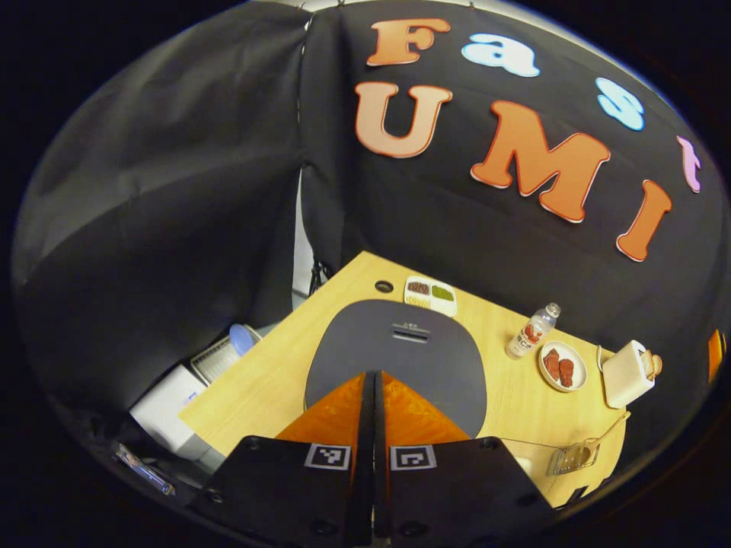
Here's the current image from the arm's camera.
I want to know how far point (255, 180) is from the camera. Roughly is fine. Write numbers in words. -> seventy-four centimetres
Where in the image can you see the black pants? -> not in frame
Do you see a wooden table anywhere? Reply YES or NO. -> YES
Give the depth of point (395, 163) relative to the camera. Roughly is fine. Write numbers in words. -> seventy-two centimetres
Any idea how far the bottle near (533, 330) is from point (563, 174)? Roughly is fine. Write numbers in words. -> forty-seven centimetres
